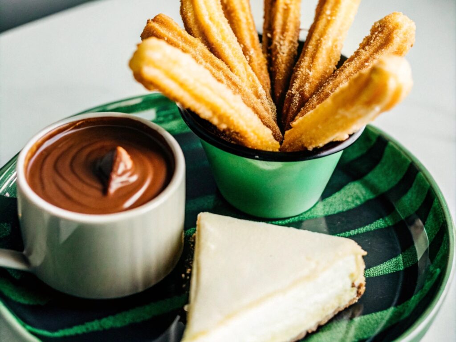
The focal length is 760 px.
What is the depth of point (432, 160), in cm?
47.3
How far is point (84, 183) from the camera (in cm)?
32.5
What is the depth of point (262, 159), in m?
0.35
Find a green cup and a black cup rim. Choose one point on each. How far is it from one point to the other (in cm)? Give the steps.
Green cup: at (266, 172), depth ≈ 36.8 cm
Black cup rim: at (258, 152), depth ≈ 34.9 cm
Offset across the image ≈ 1.0 cm
Depth offset = 36.8 − 34.9 = 1.9 cm
Straight-line distance = √(offset across the image² + depth offset²) = √(1.0² + 1.9²) = 2.1 cm
